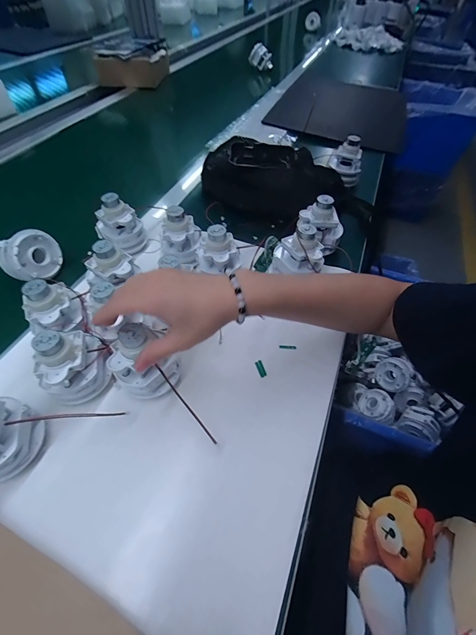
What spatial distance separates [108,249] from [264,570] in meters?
0.374

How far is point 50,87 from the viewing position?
1.860 m

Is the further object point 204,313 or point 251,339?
point 251,339

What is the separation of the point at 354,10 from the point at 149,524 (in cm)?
267.9

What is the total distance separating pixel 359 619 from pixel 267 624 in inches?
4.37

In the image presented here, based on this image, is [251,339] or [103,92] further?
[103,92]

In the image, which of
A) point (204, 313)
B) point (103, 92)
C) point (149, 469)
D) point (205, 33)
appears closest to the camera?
point (204, 313)

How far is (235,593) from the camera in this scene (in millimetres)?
254

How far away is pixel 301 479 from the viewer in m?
0.330

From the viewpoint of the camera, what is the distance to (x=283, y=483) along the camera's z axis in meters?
0.328

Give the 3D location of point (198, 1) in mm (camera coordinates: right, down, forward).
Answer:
(-254, -2024, 1874)

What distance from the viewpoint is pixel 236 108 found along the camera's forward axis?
3.822 feet

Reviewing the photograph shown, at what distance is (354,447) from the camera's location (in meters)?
0.488

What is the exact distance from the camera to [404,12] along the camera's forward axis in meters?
1.703

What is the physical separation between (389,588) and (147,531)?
0.241 m

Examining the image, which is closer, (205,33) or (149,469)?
(149,469)

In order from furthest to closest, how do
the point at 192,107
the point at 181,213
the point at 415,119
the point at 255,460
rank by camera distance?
the point at 415,119
the point at 192,107
the point at 181,213
the point at 255,460

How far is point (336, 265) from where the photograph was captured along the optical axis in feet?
1.509

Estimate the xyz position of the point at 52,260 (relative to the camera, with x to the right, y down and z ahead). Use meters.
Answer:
(-0.273, -0.085, 0.431)

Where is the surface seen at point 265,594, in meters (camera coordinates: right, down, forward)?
(0.024, 0.245, 0.258)

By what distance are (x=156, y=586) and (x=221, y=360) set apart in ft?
0.715

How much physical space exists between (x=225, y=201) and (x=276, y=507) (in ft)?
1.538

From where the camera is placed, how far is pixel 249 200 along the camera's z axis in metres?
0.511
